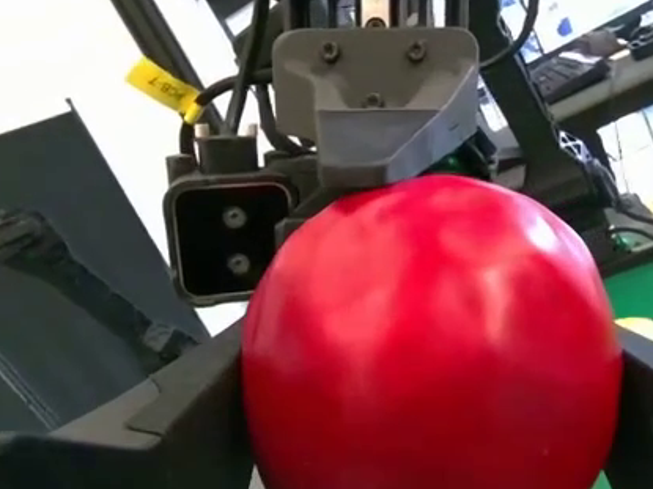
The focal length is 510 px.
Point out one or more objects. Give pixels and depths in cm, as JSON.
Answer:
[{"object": "yellow tag", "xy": [159, 80], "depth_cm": 24.2}]

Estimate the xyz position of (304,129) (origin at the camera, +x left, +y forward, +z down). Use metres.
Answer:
(0.006, 0.149, -0.033)

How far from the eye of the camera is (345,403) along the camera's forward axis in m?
0.072

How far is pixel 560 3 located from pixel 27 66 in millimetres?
2520

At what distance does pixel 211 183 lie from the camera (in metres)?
0.195

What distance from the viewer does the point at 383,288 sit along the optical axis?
0.244ft

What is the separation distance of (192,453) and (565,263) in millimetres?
61

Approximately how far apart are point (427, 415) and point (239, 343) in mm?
35

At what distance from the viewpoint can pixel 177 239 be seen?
196mm

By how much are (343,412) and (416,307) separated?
0.060ft

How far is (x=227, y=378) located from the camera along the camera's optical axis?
0.080 m

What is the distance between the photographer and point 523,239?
0.251 ft

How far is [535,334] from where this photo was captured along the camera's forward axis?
0.230ft

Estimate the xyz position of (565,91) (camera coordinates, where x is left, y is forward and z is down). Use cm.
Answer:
(-44.7, 90.4, -28.5)

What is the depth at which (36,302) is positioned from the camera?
1493 mm

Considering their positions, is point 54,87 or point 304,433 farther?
point 54,87

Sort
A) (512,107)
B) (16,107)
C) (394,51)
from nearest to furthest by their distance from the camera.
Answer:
(394,51) → (512,107) → (16,107)

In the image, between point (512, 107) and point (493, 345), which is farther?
point (512, 107)
